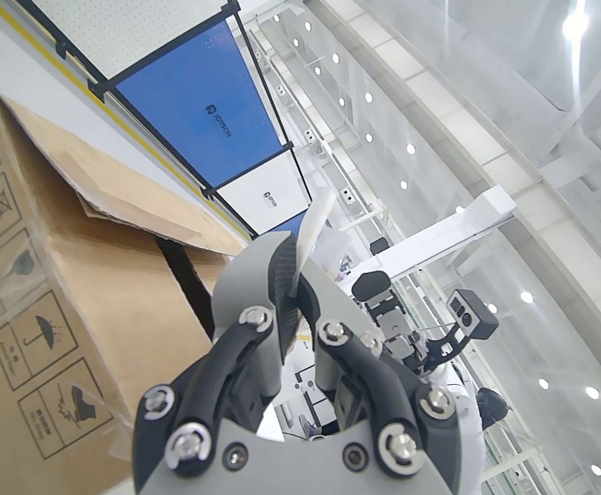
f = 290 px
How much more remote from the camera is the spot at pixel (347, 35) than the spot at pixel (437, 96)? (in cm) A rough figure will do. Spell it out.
one hundred fifty centimetres
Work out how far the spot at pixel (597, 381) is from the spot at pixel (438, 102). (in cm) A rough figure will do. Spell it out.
eight hundred thirty-one centimetres
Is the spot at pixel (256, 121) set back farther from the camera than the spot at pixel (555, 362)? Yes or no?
no
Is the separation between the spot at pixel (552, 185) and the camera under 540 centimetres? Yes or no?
no
